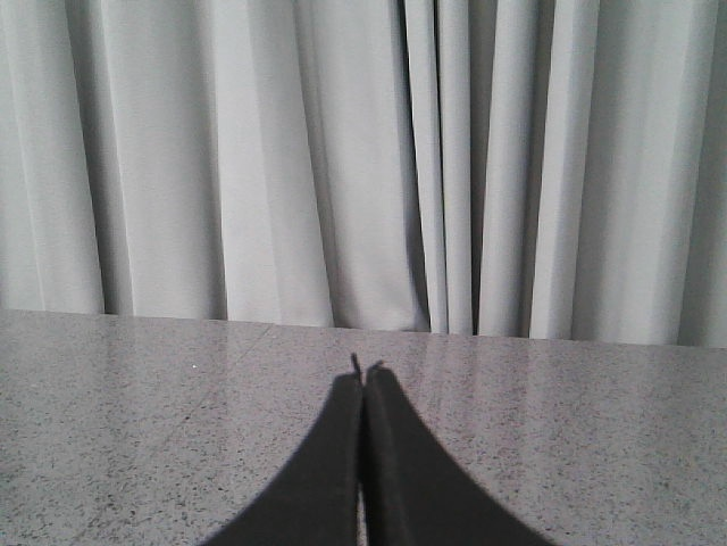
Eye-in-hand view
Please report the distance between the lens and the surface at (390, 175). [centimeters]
64.0 cm

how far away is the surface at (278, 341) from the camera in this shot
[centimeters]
59.6 cm

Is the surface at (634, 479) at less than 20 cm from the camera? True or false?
False

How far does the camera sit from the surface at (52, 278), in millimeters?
695 mm

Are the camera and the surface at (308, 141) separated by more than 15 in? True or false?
True

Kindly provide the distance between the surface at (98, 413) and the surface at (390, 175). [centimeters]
37.9 cm

